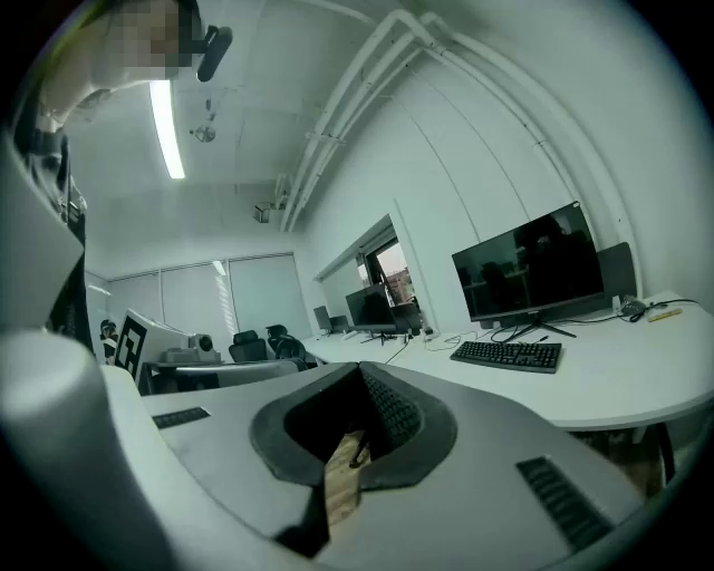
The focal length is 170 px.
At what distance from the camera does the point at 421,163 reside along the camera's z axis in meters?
1.07

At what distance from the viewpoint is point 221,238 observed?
2.69 m

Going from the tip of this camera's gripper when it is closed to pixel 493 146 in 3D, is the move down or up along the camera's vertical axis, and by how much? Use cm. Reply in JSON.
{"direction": "up", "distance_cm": 82.3}

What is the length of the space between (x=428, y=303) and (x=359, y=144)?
5.851 feet

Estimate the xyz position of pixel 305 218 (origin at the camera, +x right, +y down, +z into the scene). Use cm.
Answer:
(-107.3, -128.6, 323.7)

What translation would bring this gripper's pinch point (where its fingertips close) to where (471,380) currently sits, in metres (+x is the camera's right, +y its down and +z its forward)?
(0.402, 0.295, 0.368)

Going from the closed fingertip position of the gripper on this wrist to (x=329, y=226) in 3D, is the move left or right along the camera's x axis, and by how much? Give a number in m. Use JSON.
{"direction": "left", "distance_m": 0.407}

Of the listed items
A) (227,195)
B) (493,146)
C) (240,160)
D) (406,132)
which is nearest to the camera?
(493,146)

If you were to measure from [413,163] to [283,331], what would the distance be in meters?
2.21

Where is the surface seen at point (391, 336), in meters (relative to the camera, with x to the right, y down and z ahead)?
(0.294, 0.490, 1.445)

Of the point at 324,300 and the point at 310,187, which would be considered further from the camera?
the point at 324,300

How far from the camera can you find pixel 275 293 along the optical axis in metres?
2.98

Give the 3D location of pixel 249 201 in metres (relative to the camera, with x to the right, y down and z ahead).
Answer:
(-2.315, -1.706, 3.051)

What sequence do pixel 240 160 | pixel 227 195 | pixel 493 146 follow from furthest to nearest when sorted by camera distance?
pixel 227 195, pixel 240 160, pixel 493 146

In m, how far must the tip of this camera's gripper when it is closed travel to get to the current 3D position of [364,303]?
1.40

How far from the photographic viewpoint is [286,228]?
10.537 feet

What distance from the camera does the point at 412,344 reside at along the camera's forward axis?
42.36 inches

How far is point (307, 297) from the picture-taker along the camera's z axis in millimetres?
3223

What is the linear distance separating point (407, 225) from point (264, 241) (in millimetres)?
2901

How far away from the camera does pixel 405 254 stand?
4.393ft

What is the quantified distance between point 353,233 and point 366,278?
615 mm

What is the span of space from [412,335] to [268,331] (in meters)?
1.91

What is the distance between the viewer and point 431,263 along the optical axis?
117.5 cm

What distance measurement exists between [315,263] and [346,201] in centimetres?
147.8

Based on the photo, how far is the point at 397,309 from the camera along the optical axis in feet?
4.49
